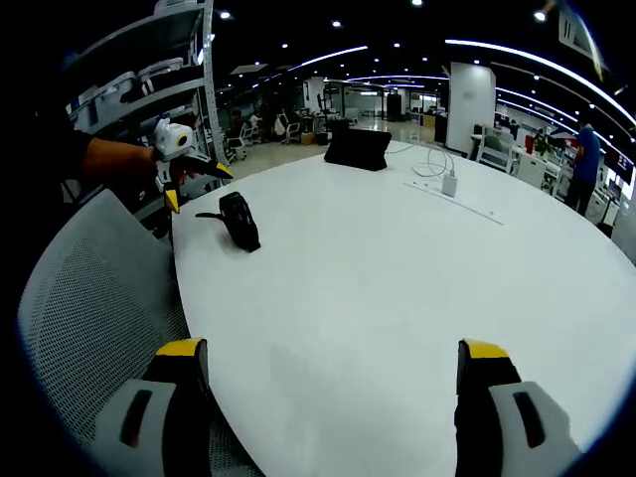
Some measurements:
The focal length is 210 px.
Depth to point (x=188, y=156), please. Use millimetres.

344

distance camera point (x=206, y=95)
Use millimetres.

747

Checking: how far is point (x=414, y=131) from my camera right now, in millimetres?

4736

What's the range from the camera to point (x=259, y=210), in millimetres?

470

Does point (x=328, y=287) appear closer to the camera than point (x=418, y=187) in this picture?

yes

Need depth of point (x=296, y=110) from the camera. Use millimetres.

4799

